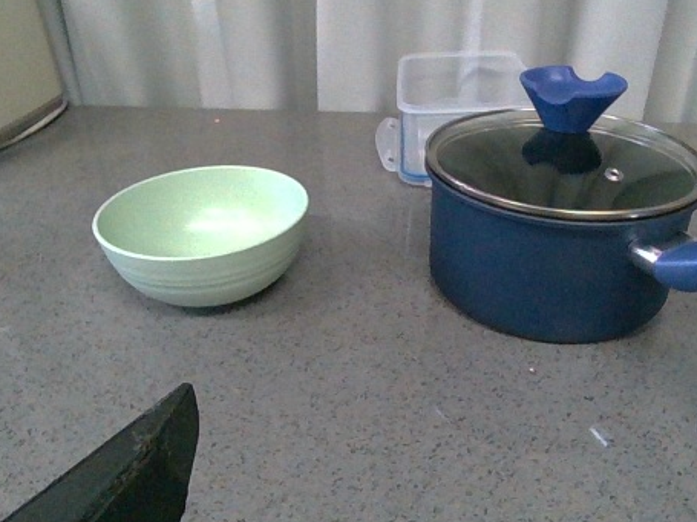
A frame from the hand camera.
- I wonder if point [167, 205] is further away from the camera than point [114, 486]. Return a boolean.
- true
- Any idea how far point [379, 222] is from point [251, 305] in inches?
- Somewhere around 5.7 inches.
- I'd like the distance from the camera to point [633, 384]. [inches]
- 12.8 inches, roughly.
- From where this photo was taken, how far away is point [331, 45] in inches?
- About 28.6 inches.
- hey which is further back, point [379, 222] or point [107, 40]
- Point [107, 40] is further.
